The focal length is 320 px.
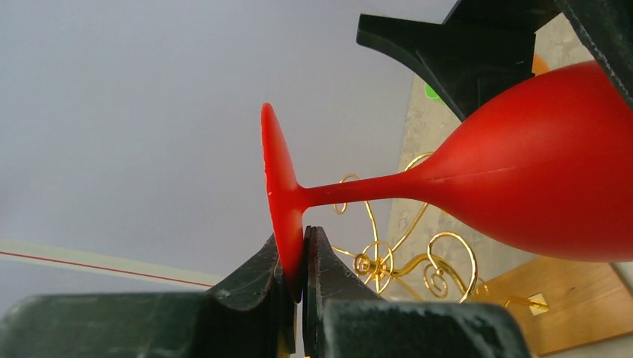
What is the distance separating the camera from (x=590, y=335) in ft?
1.29

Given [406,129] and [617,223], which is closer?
[617,223]

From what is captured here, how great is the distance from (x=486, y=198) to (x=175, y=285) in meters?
0.62

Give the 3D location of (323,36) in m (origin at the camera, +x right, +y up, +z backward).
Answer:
(0.006, 0.381, -0.835)

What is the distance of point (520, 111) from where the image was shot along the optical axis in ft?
0.34

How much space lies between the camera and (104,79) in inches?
23.55

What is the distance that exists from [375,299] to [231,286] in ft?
0.12

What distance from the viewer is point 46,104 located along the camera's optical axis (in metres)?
0.55

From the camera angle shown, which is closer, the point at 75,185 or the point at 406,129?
the point at 75,185

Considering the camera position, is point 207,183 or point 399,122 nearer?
point 207,183

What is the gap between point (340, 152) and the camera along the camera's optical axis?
0.81m

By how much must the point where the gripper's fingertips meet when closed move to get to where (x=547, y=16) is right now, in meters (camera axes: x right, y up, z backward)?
(0.122, 0.108, -0.012)

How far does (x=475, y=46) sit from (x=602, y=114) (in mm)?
100

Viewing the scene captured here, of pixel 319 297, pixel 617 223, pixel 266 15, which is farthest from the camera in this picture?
pixel 266 15

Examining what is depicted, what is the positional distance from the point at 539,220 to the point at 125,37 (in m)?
0.75

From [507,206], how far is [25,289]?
68.3 cm

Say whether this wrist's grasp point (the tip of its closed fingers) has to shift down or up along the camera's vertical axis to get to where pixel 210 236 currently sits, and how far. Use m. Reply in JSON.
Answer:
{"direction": "down", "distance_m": 0.086}

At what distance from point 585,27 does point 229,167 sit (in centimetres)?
65.6

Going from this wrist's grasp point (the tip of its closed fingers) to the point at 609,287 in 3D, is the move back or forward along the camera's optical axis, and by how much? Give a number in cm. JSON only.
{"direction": "forward", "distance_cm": 24.4}

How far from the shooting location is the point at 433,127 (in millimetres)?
812

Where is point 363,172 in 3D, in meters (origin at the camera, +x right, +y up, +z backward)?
(0.108, 0.024, -0.837)

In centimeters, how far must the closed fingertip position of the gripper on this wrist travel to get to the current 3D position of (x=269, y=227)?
57.5

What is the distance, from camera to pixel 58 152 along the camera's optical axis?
0.55 m

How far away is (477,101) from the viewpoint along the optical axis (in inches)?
6.80

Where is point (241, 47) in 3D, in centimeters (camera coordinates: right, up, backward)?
(-18.3, 30.8, -73.0)

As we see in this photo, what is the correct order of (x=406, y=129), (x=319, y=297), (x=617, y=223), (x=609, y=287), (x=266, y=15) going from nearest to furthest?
(x=319, y=297), (x=617, y=223), (x=609, y=287), (x=266, y=15), (x=406, y=129)

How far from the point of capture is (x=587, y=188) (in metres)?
0.09
